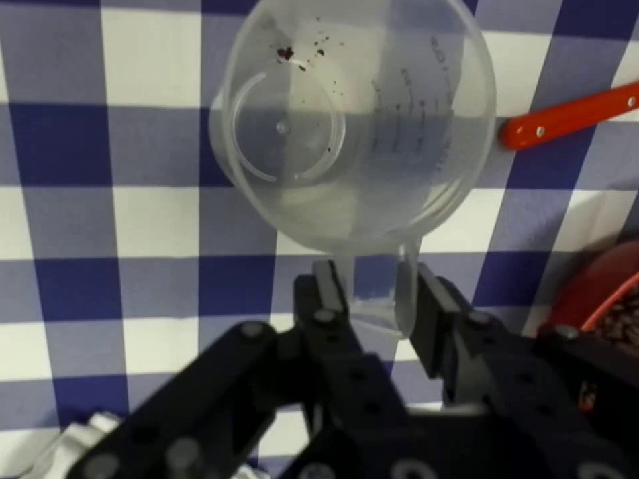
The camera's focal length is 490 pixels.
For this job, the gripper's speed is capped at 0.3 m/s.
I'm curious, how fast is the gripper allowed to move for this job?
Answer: The gripper may move at up to 0.3 m/s.
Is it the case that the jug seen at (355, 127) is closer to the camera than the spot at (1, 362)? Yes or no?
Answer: Yes.
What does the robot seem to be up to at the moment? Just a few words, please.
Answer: Gripping a measuring jug's handle
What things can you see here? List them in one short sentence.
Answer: I can see a clear measuring jug, a black gripper, a red handle, a red container of small brown pieces, something white at the bottom edge, and a checked cloth.
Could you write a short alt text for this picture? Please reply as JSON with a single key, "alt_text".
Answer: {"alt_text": "A black robotic gripper at the handle of a clear plastic measuring jug above a blue and white checked tablecloth."}
